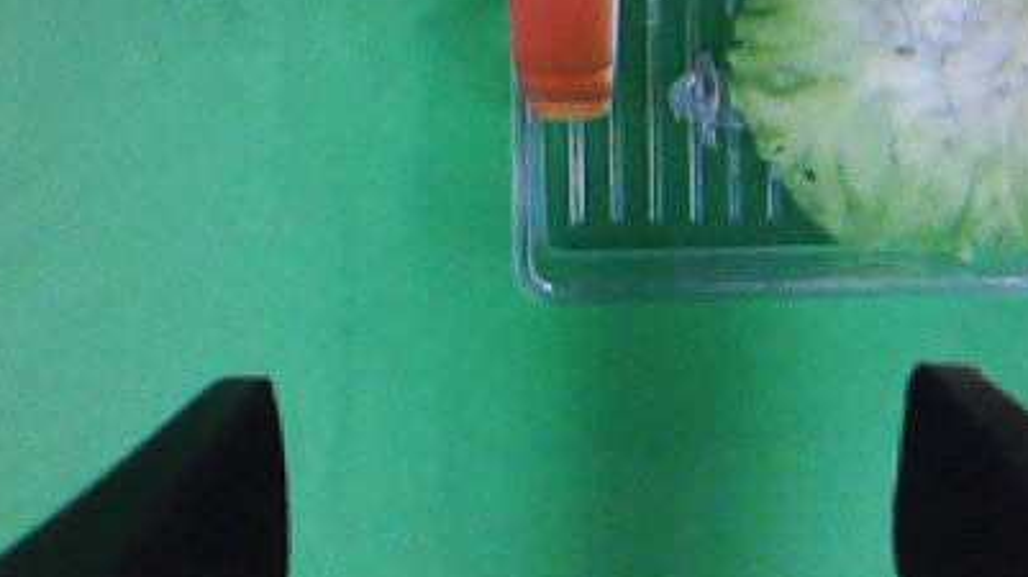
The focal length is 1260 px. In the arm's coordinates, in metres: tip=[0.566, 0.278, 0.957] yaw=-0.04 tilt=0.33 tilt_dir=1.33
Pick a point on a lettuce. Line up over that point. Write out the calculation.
Lettuce: pixel (947, 16)
Where the gripper would land: (513, 215)
Offset right in the image: about 0.111 m
Offset up in the image: about 0.055 m
Image right, in the arm's axes = (cos(yaw), sin(yaw)) = (cos(-0.04), sin(-0.04)) = (0.999, -0.040)
Image up, in the arm's axes = (-sin(yaw), cos(yaw)) = (0.040, 0.999)
Move = offset right * image right + offset up * image up = 0.111 * (0.999, -0.040) + 0.055 * (0.040, 0.999) = (0.113, 0.051) m
New position = tip + move = (0.566, 0.278) + (0.113, 0.051) = (0.679, 0.329) m
Length of the move = sqrt(0.113^2 + 0.051^2) = 0.124 m
Lined up before moving (within 0.02 m)? 0.124 >= 0.02, so no
